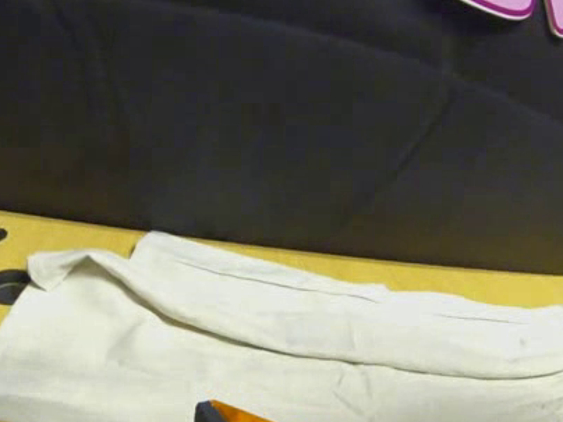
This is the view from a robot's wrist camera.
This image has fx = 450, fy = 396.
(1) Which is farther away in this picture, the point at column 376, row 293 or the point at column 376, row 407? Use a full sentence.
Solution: Depth comparison of the point at column 376, row 293 and the point at column 376, row 407: the farther is the point at column 376, row 293.
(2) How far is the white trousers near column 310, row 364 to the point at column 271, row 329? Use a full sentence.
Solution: The real-world distance between the white trousers near column 310, row 364 and the point at column 271, row 329 is approximately 5.0 centimeters.
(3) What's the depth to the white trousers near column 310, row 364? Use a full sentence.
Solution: Along the camera's viewing axis, the white trousers near column 310, row 364 are 33.8 centimeters out.
